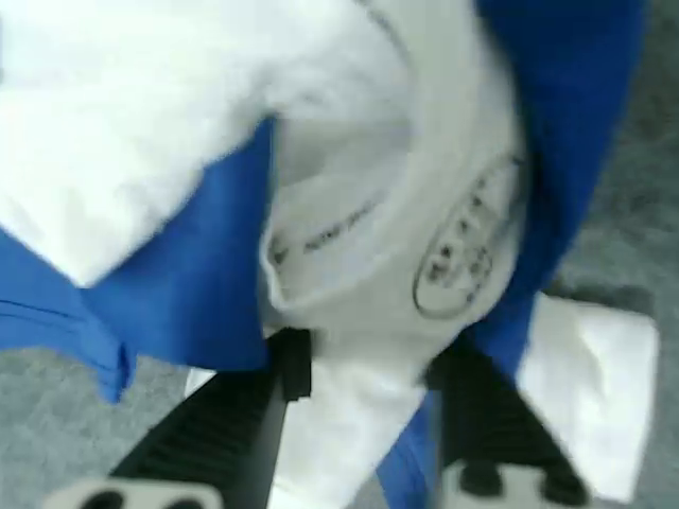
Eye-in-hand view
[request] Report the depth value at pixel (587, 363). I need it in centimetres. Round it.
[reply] 14 cm
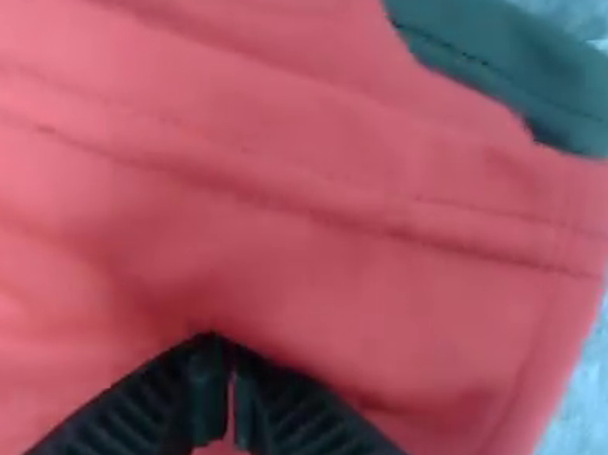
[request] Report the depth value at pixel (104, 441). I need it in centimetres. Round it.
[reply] 10 cm
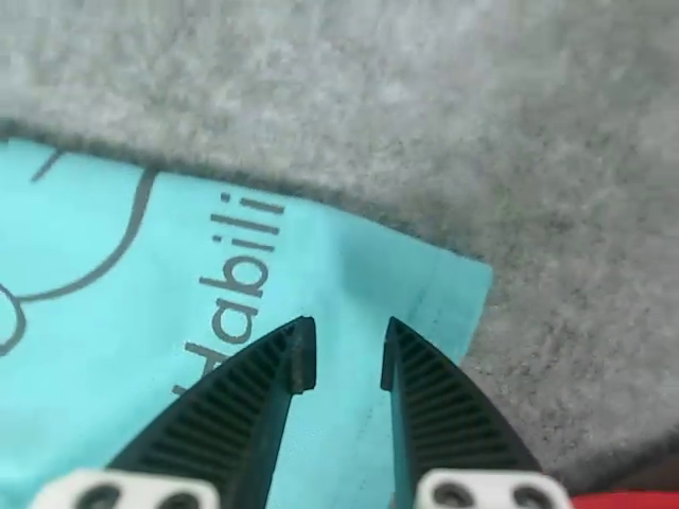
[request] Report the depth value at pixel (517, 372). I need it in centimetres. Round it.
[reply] 16 cm
